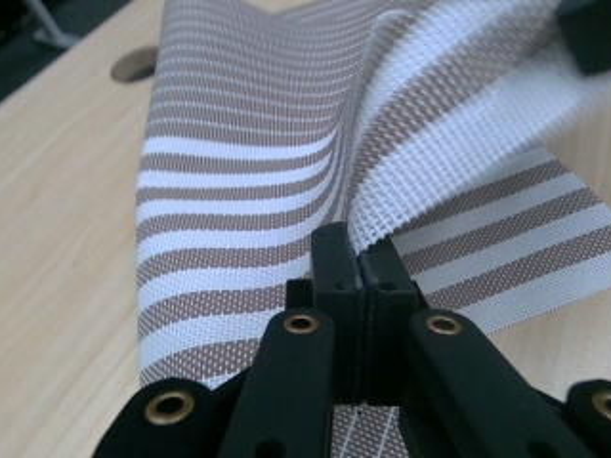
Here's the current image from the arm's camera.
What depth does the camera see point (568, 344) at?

17 centimetres

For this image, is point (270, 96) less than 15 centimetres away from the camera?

nope

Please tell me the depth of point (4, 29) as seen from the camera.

184 centimetres

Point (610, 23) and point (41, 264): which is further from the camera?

point (41, 264)

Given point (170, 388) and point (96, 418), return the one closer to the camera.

point (170, 388)

